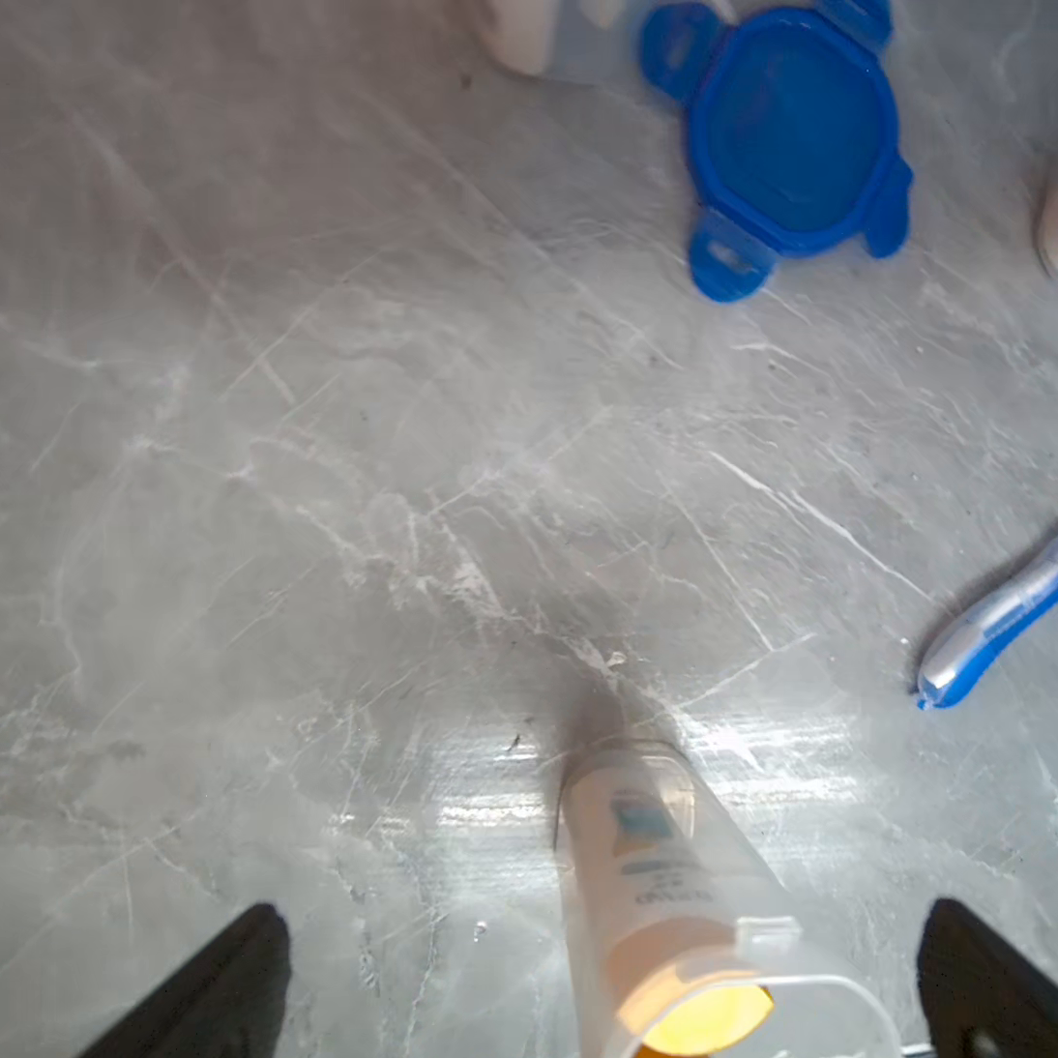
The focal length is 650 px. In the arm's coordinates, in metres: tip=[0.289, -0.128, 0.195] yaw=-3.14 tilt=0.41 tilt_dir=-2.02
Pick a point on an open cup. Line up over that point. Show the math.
Open cup: pixel (703, 955)
Going straight down, the gripper lands at: (529, 652)
Offset right in the image: about 0.034 m
Offset up in the image: about -0.045 m
Image right, in the arm's axes = (cos(yaw), sin(yaw)) = (cos(-3.14), sin(-3.14)) = (-1.000, -0.002)
Image up, in the arm's axes = (-sin(yaw), cos(yaw)) = (0.002, -1.000)
Move = offset right * image right + offset up * image up = 0.034 * (-1.000, -0.002) + (-0.045) * (0.002, -1.000) = (-0.034, 0.045) m
New position = tip + move = (0.289, -0.128) + (-0.034, 0.045) = (0.255, -0.083) m
Distance to move = sqrt((-0.034)^2 + 0.045^2) = 0.056 m
Lined up to begin with (within 0.02 m)? 0.056 >= 0.02, so no
